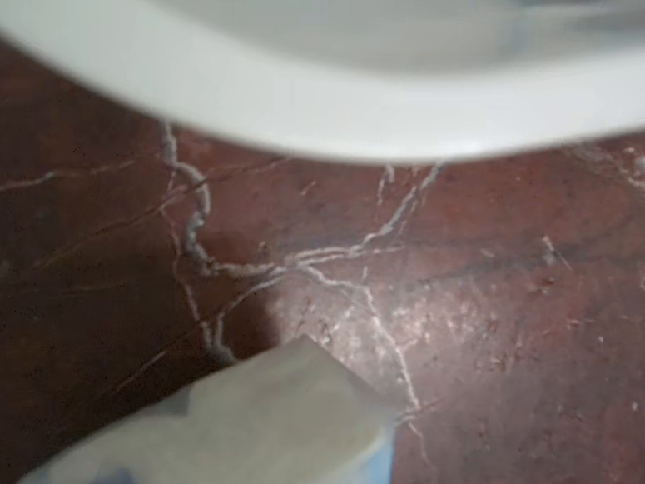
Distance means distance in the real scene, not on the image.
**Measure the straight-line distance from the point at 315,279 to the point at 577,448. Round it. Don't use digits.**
Eight centimetres.

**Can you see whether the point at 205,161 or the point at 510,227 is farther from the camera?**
The point at 510,227.

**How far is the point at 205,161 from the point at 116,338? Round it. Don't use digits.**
Four centimetres.

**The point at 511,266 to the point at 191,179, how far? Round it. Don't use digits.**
Seven centimetres.

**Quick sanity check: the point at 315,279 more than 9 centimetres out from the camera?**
Yes.

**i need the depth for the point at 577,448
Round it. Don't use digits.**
Fifteen centimetres.

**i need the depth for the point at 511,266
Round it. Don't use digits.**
Thirteen centimetres.

